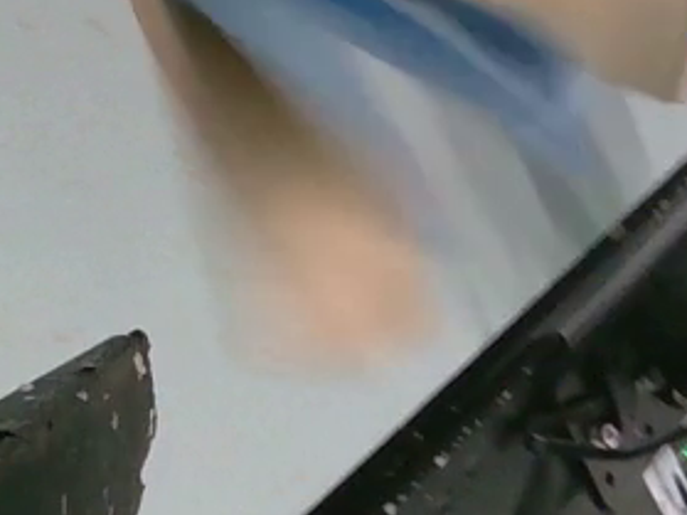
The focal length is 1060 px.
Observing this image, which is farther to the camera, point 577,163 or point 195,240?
point 577,163

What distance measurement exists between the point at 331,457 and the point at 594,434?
0.143 meters

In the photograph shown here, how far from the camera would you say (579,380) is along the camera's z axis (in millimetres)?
482

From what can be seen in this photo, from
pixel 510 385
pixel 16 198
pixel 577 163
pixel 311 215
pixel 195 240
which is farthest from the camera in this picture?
pixel 577 163

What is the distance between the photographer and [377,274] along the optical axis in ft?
1.415

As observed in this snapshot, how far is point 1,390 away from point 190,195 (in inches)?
3.68

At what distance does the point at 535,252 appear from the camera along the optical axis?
0.493 m

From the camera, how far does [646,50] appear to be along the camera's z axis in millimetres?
153

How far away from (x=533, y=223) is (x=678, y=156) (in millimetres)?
140

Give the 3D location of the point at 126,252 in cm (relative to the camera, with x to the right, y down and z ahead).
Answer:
(-7.0, -0.2, 36.4)

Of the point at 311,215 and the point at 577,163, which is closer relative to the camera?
the point at 311,215

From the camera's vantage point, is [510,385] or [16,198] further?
[510,385]

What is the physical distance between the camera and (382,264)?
43.4 centimetres

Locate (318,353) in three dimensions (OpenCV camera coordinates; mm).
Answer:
(-8, 36, 406)

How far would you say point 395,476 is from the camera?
42.1cm

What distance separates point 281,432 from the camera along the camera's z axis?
0.389 meters

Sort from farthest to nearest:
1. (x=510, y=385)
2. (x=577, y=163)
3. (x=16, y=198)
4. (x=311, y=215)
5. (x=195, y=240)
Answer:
(x=577, y=163) > (x=510, y=385) > (x=311, y=215) > (x=195, y=240) > (x=16, y=198)

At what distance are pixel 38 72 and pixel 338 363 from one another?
0.150m

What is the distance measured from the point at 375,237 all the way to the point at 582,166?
14.7 centimetres

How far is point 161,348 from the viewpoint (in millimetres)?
366

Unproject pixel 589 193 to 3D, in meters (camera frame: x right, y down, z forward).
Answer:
(0.126, -0.032, 0.526)

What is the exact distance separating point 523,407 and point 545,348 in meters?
0.031

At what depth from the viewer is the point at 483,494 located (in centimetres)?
44.4
